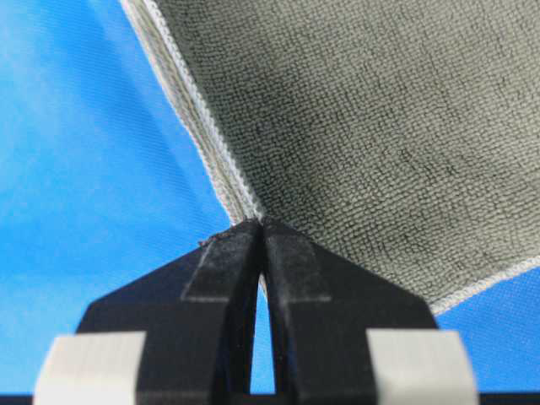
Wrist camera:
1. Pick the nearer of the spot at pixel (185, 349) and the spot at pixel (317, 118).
the spot at pixel (185, 349)
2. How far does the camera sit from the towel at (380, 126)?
7.9 inches
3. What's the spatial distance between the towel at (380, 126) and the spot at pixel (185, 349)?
5.7 inches
